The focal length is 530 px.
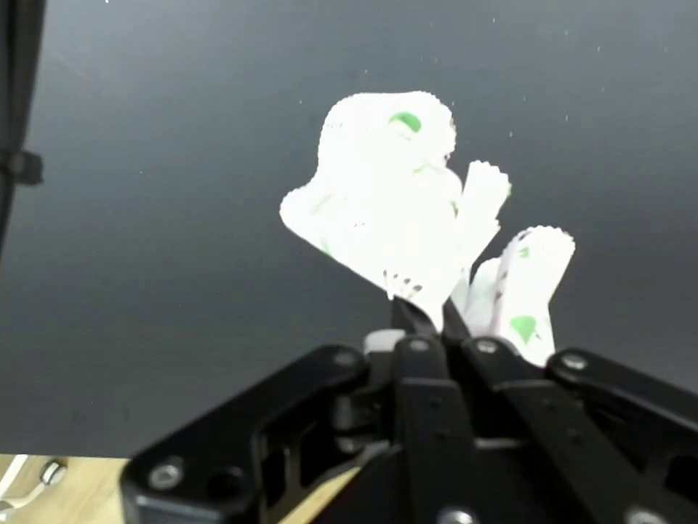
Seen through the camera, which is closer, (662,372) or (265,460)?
(265,460)

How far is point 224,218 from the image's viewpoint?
54.0cm

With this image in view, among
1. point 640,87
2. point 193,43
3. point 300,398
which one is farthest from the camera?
point 193,43

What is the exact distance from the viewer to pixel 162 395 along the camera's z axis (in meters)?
0.618

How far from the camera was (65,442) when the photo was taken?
2.179ft

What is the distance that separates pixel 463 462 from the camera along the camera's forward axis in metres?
0.082

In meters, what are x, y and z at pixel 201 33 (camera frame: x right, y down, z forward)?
(-0.138, -0.213, 0.493)

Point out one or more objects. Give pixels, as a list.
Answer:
- cloth (394, 196)

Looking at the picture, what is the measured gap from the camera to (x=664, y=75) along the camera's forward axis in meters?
0.442

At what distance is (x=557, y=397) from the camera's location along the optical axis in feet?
0.335

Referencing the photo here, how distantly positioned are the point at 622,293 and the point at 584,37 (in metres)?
0.226

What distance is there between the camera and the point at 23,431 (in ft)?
2.198

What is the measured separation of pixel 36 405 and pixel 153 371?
0.584 feet

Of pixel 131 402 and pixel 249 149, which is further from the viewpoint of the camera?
pixel 131 402

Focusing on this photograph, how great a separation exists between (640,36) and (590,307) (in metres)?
0.233

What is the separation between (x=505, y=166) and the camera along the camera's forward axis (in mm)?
481

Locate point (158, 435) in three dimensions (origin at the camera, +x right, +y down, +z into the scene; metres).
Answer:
(-0.232, 0.210, 0.637)

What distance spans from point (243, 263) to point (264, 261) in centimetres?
2.3
